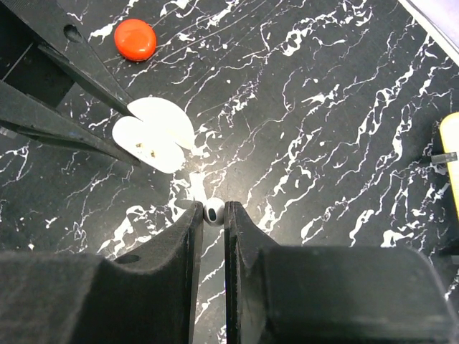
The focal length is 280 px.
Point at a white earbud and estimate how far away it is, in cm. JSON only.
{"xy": [214, 206], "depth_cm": 14.4}
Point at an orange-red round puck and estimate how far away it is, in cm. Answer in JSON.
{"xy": [134, 36], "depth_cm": 33.7}
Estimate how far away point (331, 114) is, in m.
0.401
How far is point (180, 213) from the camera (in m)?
0.359
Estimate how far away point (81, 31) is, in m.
0.349
